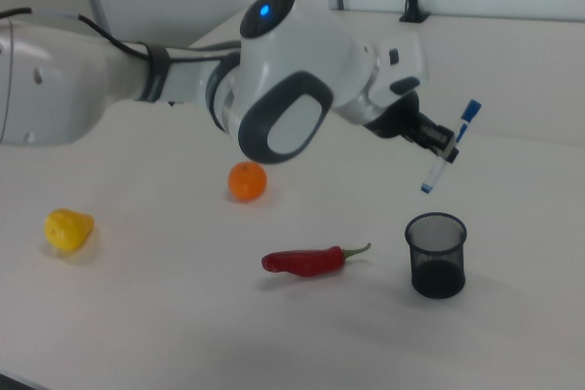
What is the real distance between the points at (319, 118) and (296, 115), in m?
0.028
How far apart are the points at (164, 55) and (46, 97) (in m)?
0.185
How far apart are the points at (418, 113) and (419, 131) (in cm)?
2.2
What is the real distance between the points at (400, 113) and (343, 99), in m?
0.085
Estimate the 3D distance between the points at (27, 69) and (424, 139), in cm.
46.2
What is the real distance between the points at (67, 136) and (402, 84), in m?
0.345
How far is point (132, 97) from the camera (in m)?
0.670
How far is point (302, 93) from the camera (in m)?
0.628
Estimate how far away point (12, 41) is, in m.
0.517
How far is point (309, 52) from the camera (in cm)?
62.5
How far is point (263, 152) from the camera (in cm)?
64.8
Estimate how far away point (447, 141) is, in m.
0.754
